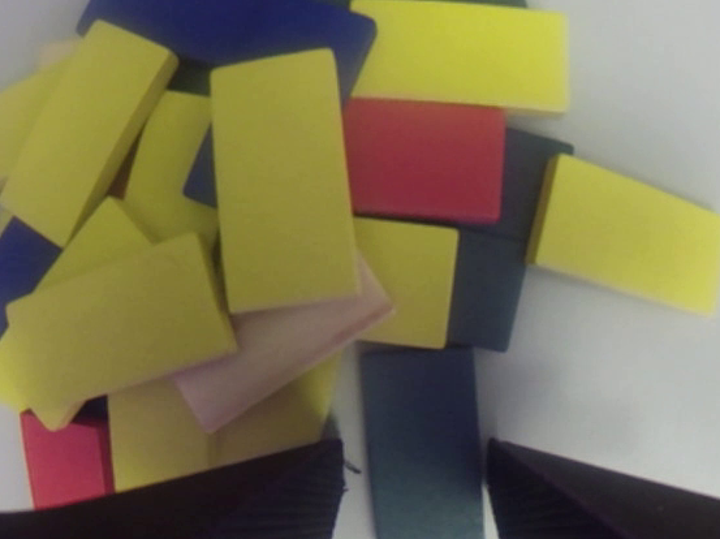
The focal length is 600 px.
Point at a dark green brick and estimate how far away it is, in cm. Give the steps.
Location: (419, 421)
Opposite edges: (364, 456), (482, 446)
Apparent size = sqrt((482 - 364)^2 + (456 - 446)^2) = 118 px
Physical size ≈ 2.3 cm
Distance from the camera = focal length * physical size / apparent size = 600 * 2.3 / 118 = 11.7 cm
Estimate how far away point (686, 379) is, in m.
0.116
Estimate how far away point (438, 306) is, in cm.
10.5
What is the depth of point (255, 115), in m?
0.091
